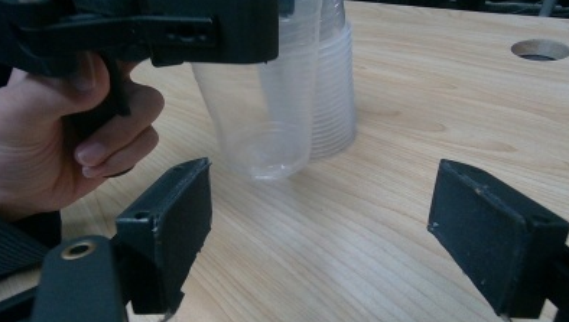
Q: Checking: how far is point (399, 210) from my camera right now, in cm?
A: 20.7 centimeters
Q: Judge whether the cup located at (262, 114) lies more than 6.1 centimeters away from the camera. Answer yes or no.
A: Yes
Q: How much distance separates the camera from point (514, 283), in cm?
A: 6.6 centimeters
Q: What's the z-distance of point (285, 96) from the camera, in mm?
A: 142 millimeters
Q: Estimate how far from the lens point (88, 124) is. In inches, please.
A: 6.5 inches
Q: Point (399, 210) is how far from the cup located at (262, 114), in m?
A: 0.119 meters
